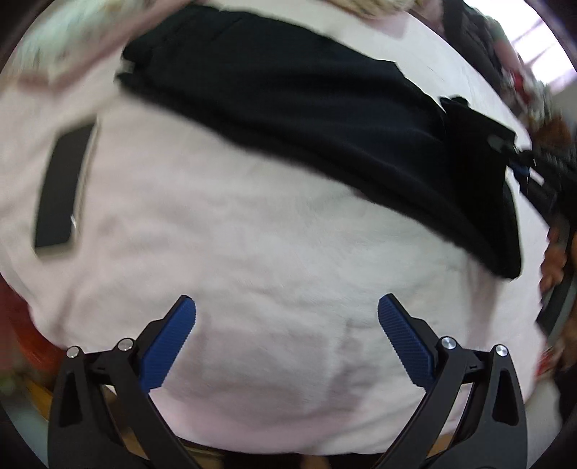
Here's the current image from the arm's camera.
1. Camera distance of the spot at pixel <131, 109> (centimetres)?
approx. 15 centimetres
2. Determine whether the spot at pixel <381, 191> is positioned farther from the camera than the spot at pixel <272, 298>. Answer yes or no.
yes
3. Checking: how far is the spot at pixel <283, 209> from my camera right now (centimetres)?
approx. 17 centimetres
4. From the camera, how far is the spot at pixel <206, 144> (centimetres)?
approx. 17 centimetres
